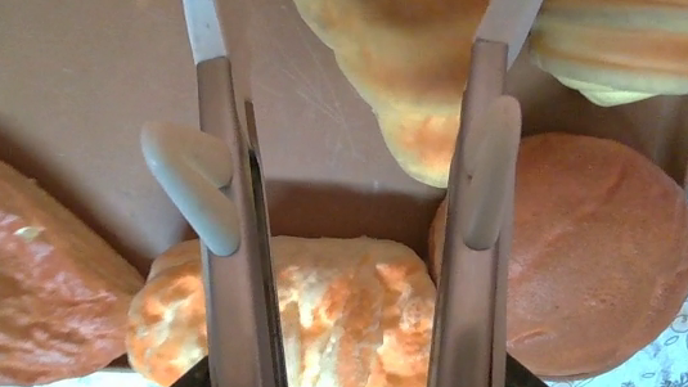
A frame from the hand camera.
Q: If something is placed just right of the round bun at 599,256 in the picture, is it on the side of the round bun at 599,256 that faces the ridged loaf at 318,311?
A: no
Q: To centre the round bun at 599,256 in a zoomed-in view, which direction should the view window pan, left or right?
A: right
